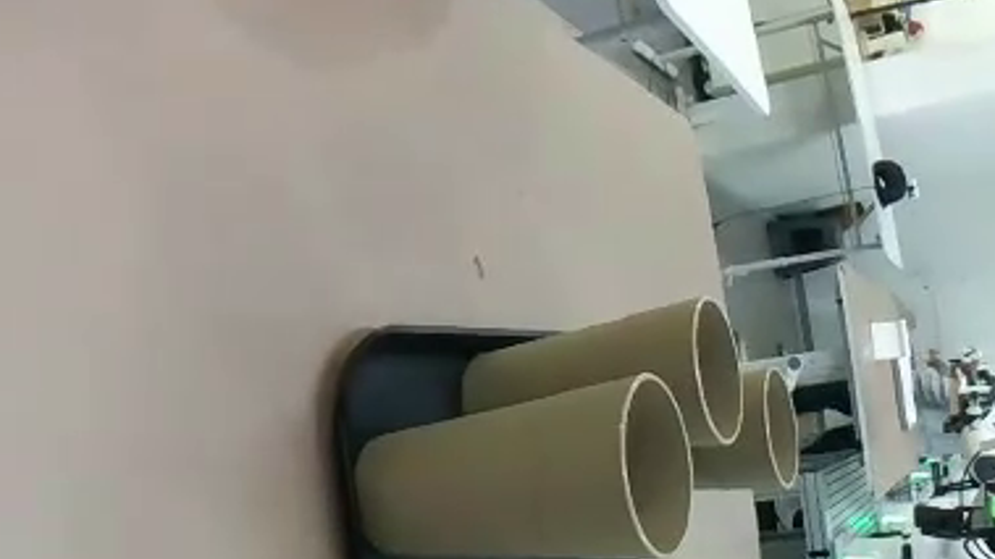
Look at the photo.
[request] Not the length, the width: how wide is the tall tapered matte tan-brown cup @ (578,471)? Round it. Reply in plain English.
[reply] A gripper closing on the tall tapered matte tan-brown cup @ (578,471) needs an opening of about 7cm.
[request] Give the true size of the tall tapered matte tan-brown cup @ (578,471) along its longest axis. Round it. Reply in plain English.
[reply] At full length, the tall tapered matte tan-brown cup @ (578,471) measures close to 17cm.
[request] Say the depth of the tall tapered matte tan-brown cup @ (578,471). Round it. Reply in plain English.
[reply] The distance from the camera to the tall tapered matte tan-brown cup @ (578,471) is 41cm.
